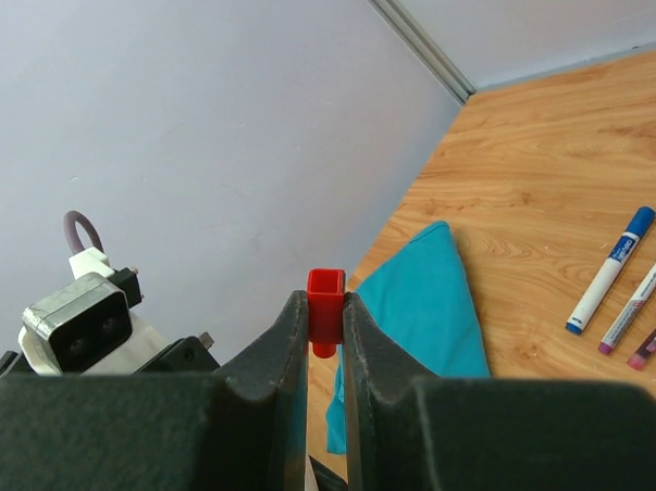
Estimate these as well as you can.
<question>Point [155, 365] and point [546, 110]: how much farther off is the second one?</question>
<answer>16.1 inches.</answer>
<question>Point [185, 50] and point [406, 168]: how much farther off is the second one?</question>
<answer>7.4 inches.</answer>
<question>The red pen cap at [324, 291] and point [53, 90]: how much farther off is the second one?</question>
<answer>19.4 inches.</answer>
